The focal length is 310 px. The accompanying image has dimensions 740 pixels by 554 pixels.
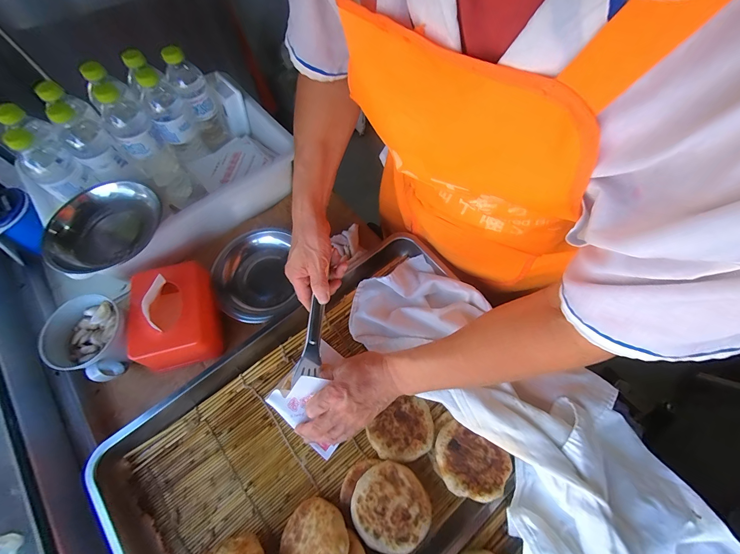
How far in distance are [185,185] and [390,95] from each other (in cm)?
55.3

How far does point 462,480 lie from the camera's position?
1.321 feet

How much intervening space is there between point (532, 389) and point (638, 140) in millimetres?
368

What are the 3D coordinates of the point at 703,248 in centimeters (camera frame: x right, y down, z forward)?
(14.5, -1.2, 13.6)

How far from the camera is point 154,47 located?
93.4 cm

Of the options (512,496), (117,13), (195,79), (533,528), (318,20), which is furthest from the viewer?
(117,13)

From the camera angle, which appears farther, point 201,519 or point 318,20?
point 201,519

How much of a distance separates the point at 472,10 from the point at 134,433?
0.586m

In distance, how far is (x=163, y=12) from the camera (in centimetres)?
92.5

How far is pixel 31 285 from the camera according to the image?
540mm

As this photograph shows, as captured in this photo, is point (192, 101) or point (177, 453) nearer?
point (177, 453)

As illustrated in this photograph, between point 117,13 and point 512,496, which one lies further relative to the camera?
point 117,13

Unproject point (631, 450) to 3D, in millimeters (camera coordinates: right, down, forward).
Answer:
(356, 237, 425)

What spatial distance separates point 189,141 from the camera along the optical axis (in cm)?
58.7

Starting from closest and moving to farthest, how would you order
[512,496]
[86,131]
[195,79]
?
[512,496], [86,131], [195,79]

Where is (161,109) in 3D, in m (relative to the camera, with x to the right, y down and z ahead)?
(-0.344, -0.277, 0.516)

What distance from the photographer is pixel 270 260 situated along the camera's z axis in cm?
57.4

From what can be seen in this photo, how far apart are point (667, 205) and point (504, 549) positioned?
1.514 ft

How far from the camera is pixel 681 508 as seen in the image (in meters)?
0.381

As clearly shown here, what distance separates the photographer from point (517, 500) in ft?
1.328

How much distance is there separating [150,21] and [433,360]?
125.5 cm

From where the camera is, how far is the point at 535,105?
0.169 meters

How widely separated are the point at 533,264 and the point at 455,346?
19.4 centimetres
